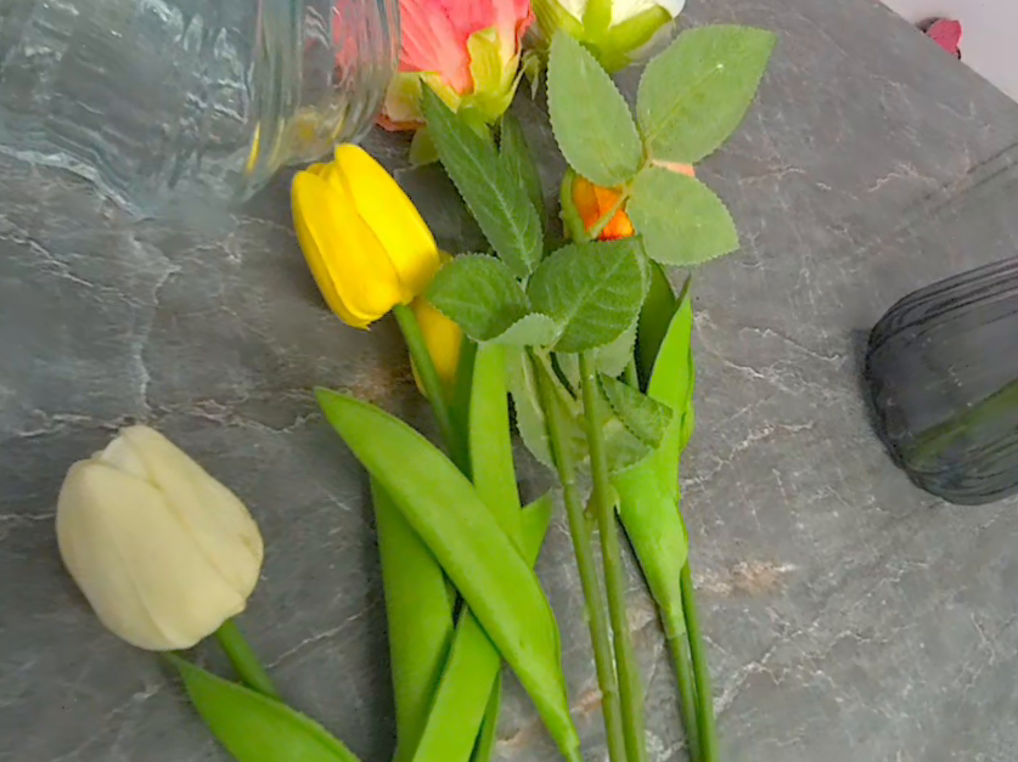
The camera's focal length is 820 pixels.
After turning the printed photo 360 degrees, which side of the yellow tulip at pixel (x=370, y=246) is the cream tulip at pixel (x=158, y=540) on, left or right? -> left
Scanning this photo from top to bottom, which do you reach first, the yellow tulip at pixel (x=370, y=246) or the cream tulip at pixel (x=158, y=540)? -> the yellow tulip
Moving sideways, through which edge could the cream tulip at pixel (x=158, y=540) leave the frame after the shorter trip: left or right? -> left
